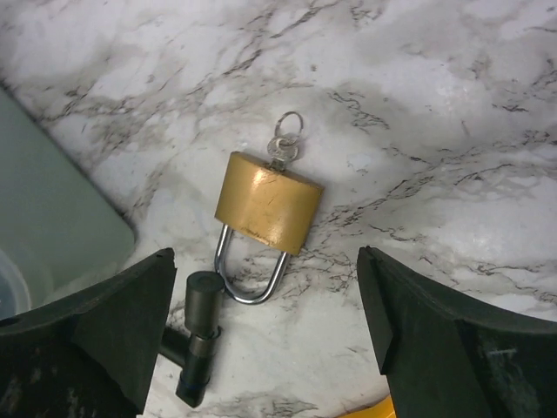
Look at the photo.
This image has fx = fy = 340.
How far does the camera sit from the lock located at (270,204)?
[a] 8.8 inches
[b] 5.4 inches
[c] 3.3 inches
a

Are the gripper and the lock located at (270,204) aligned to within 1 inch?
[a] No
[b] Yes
a

